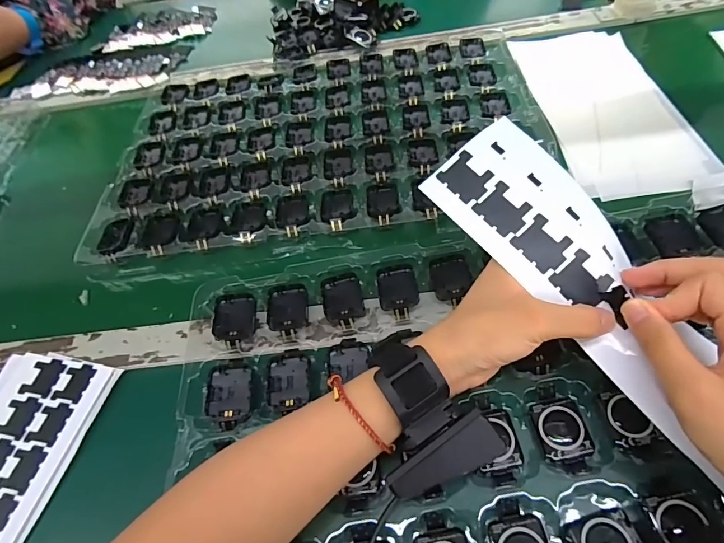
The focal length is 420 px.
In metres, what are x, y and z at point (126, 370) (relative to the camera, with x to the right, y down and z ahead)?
(-0.195, 0.083, 0.365)

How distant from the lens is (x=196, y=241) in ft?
1.403

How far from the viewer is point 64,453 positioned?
331mm

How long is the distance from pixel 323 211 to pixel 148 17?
60.1 cm

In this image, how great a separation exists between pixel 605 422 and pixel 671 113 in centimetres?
36.2

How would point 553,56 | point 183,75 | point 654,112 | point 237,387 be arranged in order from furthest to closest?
point 183,75, point 553,56, point 654,112, point 237,387

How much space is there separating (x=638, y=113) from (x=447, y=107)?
0.209 meters

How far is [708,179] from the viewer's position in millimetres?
373

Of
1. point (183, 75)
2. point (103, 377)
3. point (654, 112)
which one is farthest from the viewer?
point (183, 75)

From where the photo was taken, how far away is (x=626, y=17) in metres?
0.546

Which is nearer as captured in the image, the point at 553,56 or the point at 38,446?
the point at 38,446

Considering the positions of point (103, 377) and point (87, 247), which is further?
point (87, 247)

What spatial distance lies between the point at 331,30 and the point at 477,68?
9.69 inches

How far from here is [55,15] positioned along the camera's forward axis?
731mm

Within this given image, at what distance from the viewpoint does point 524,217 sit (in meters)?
0.260

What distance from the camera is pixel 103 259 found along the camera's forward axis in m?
0.427

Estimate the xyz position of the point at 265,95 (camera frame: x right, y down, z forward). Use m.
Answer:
(-0.124, -0.231, 0.560)

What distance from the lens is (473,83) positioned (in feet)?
1.658

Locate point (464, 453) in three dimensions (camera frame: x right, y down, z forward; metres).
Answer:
(0.062, 0.108, 0.244)

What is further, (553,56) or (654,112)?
(553,56)

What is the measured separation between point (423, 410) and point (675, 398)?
0.130 metres

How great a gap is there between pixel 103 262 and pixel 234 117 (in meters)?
0.237

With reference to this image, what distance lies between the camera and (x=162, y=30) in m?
0.719
